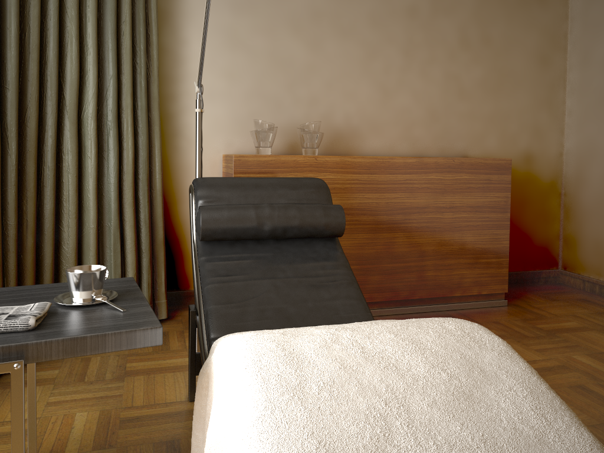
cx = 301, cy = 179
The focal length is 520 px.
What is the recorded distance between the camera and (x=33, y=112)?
217cm

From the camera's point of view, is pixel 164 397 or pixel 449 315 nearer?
pixel 164 397

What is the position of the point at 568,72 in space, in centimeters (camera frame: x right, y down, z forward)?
(190, -76, 373)

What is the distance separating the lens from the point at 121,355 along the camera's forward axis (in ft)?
7.57

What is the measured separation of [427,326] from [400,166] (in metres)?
1.81

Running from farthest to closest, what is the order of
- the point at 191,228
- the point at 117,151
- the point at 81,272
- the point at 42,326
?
the point at 117,151 → the point at 191,228 → the point at 81,272 → the point at 42,326

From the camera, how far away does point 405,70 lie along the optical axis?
338 centimetres

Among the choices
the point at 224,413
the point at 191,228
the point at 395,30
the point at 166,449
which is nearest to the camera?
the point at 224,413

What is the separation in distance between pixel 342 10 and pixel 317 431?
282 cm

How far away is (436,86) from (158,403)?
2550 millimetres

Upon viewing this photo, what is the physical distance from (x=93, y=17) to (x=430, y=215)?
6.66ft

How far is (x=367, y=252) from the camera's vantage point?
2.88m

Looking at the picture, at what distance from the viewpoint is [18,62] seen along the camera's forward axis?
6.85 feet

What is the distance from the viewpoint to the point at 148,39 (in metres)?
2.71

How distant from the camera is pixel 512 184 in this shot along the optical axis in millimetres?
3651

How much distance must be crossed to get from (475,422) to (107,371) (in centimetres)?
169

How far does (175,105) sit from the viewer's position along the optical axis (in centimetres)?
299

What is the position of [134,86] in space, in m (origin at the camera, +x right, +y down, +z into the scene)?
(-0.85, -0.47, 2.64)

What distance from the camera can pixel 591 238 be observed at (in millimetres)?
3531

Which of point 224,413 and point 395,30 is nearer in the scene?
point 224,413

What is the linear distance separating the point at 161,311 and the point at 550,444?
223cm

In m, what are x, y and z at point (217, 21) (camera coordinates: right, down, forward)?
(-0.49, -0.92, 3.03)

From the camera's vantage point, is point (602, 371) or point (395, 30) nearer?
point (602, 371)
